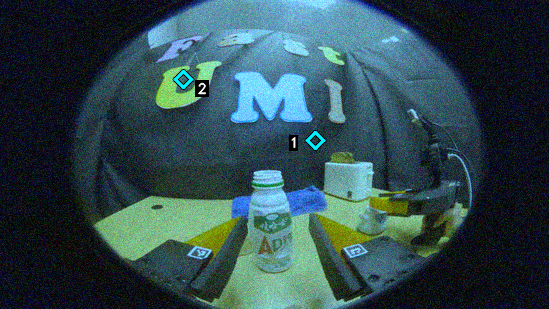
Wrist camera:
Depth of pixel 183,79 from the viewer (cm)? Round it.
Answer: 46
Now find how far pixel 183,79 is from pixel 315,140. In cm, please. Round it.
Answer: 76
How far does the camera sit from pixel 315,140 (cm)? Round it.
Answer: 64
